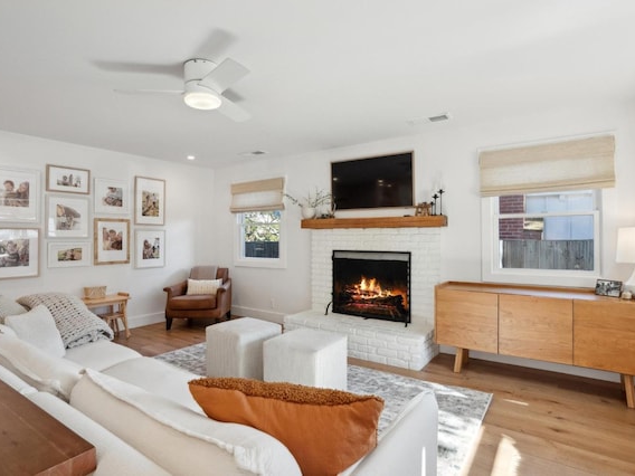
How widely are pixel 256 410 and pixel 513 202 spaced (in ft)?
11.6

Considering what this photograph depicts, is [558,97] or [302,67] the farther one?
[558,97]

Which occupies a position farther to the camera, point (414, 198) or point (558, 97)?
point (414, 198)

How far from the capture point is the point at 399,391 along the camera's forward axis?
9.74 feet

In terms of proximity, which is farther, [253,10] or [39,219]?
[39,219]

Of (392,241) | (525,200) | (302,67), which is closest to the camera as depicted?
(302,67)

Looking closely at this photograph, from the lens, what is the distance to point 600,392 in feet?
9.60

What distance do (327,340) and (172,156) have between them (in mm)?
3824

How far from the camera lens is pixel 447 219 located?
3942 mm

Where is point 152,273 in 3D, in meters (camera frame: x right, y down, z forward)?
(-2.44, 0.52, 5.44)

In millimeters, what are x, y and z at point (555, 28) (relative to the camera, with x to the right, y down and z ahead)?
(1364, -1204, 2060)

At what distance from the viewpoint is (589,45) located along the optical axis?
223 centimetres

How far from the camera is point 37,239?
14.2 ft

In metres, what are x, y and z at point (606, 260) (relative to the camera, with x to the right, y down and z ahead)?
(2.54, 0.20, 3.15)

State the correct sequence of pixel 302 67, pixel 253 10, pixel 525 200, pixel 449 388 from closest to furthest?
pixel 253 10 → pixel 302 67 → pixel 449 388 → pixel 525 200

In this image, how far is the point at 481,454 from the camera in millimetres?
2123

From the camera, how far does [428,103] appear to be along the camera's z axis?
3193 millimetres

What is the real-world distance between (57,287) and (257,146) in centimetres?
299

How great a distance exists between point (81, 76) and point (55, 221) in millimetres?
2488

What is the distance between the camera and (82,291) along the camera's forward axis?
15.3ft

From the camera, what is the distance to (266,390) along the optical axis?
992 millimetres

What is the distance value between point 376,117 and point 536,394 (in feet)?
9.24

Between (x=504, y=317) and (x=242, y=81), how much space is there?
9.53ft
